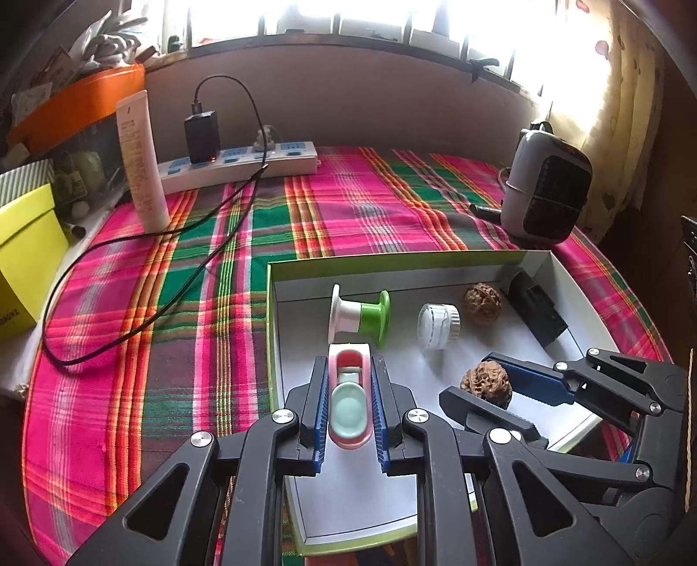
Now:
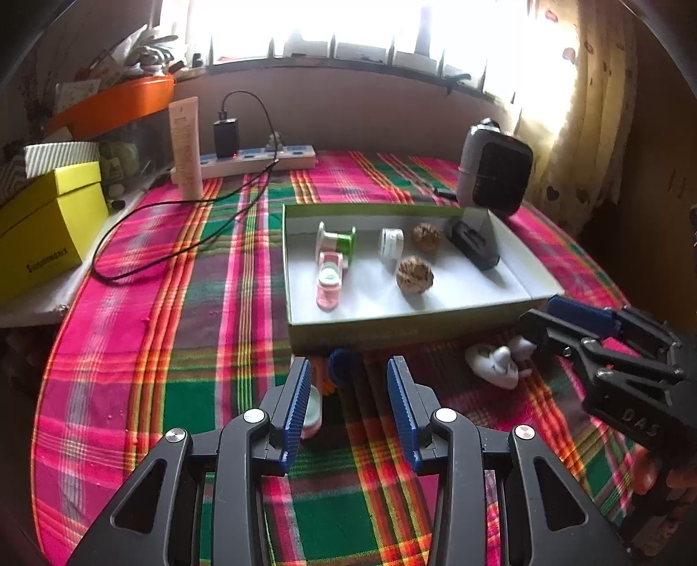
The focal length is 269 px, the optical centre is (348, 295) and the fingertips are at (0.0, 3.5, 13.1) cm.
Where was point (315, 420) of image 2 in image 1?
out of view
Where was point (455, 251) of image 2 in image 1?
[514, 318]
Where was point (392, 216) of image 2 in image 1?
[434, 269]
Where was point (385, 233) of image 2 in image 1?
[432, 313]
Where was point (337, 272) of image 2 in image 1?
[363, 398]
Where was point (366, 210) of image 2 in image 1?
[398, 264]
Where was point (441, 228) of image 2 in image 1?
[495, 283]
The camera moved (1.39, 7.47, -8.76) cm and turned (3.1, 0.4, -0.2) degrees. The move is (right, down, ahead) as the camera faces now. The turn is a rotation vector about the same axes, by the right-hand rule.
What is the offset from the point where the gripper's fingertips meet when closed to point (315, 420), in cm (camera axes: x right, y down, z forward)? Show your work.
Same point in image 1: out of view, so can't triangulate
Depth by eye ≈ 12.1 cm
Right of the camera ≈ -1.6 cm
Down from the camera ≈ 6.1 cm
Offset = (right, down, depth) - fingertips = (-1.6, 6.1, 12.1) - (0.0, 3.5, 13.1) = (-1.6, 2.6, -1.0) cm
Between the fingers? no
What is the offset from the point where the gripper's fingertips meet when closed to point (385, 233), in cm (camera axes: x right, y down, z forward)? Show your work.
Same point in image 1: (432, 313)
Lens distortion: small
Corrected for the turn = (432, 313) rotated by (-3.1, -0.4, 0.2) degrees = (430, 328)
Shift in y = 328 - 233 = 95 px
Pixels from centre = 328 - 295 = 33 px
Depth = (focal length · move down - pixels from centre · move ahead) / shift = (269 · 7.47 - 33 · (-8.76)) / 95 = (2009.43 - (-289.08)) / 95 = 2298.51 / 95 = 24.2 cm
Right of the camera ≈ 3.4 cm
Down from the camera ≈ -5.8 cm
Offset = (right, down, depth) - fingertips = (3.4, -5.8, 24.2) - (0.0, 3.5, 13.1) = (3.4, -9.3, 11.1) cm
Between the fingers? no
